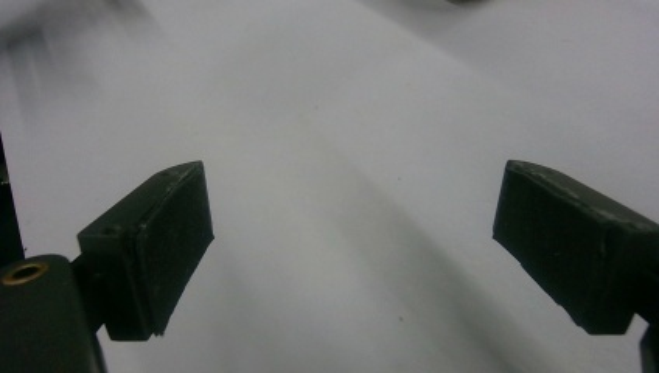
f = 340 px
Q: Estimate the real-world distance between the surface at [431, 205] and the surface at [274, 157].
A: ~8.8 cm
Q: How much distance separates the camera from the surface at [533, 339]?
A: ~11.8 cm
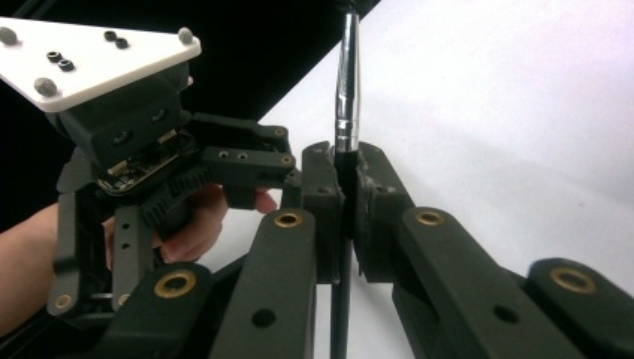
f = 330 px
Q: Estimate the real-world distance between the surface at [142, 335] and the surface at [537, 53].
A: ~29.2 cm
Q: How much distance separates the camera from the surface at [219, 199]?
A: ~19.9 cm
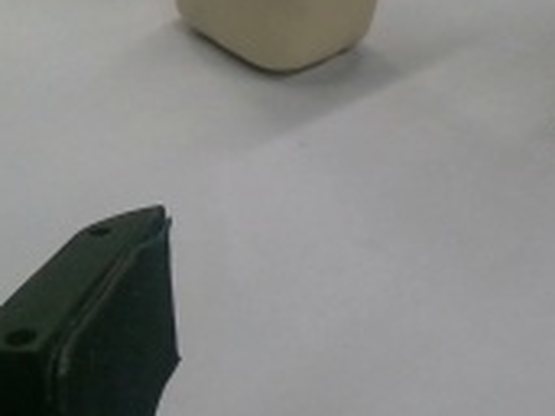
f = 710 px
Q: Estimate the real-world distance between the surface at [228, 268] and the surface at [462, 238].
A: ~9.3 cm
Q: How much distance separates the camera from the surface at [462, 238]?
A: ~27.1 cm
